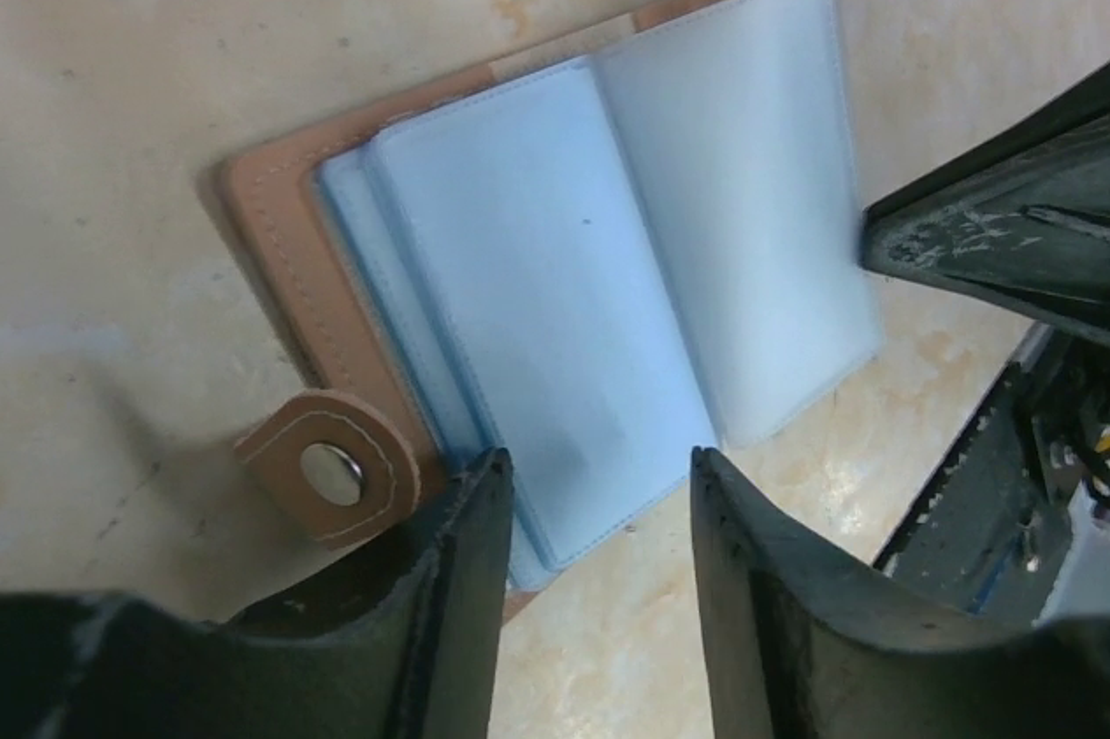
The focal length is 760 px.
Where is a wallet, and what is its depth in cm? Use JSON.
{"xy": [578, 230], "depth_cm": 15.4}
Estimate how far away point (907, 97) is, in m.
0.277
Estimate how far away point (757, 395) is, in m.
0.186
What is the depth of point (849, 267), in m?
0.200
